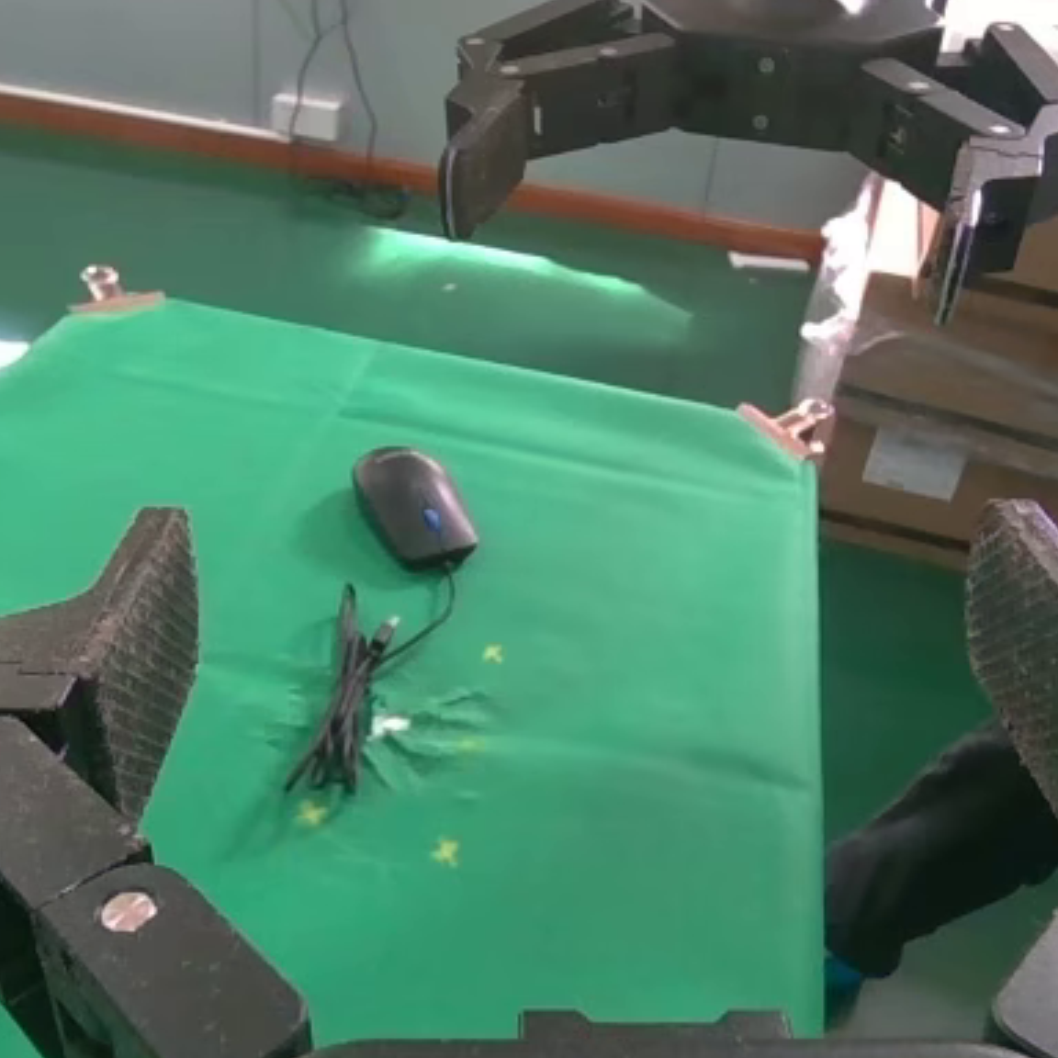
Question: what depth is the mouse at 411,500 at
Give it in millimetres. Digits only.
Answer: 744

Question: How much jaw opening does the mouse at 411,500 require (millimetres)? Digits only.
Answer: 58

